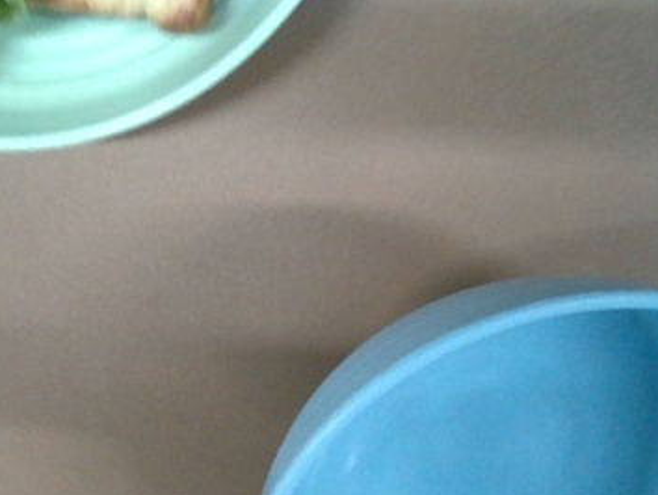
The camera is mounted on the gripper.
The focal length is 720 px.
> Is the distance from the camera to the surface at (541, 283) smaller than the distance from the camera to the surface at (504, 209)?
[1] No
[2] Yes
[2] Yes
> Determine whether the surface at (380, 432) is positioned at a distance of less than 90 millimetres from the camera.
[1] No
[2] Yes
[1] No
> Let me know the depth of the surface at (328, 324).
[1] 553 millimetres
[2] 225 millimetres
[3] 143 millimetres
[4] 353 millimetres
[2] 225 millimetres
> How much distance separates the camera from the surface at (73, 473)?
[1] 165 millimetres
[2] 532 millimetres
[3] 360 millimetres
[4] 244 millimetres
[4] 244 millimetres
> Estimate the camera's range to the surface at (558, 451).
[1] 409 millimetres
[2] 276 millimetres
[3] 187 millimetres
[3] 187 millimetres
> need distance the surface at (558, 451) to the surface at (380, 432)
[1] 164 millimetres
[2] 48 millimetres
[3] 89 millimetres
[2] 48 millimetres
